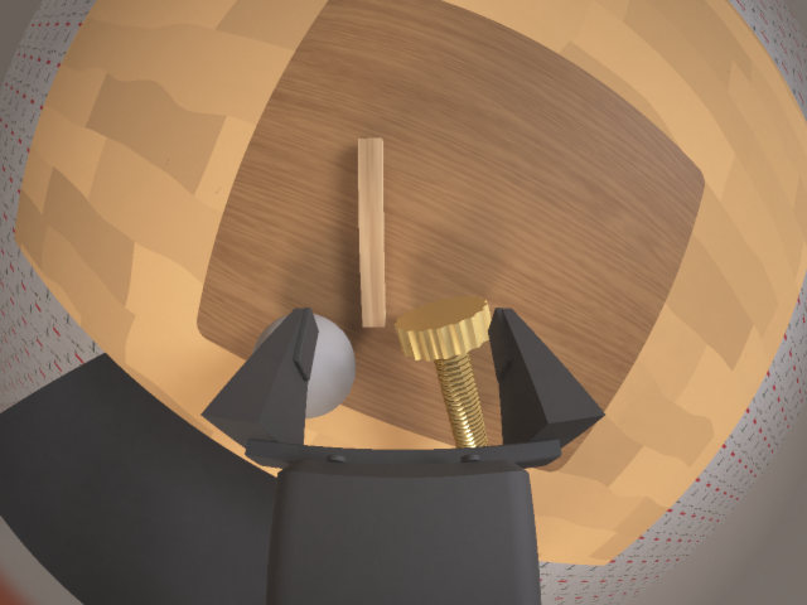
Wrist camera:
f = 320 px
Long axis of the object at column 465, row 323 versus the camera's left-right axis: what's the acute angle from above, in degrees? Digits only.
75
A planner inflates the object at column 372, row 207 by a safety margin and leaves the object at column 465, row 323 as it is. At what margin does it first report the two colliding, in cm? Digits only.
1.1
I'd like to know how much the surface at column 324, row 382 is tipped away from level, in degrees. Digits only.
39
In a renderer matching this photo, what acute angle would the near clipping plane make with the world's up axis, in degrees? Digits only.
76
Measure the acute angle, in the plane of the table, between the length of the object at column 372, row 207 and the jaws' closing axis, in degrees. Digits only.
89
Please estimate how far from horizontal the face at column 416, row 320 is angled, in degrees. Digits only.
90
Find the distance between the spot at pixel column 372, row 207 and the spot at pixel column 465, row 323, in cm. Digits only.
7.8
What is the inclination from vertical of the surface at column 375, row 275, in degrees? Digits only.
90
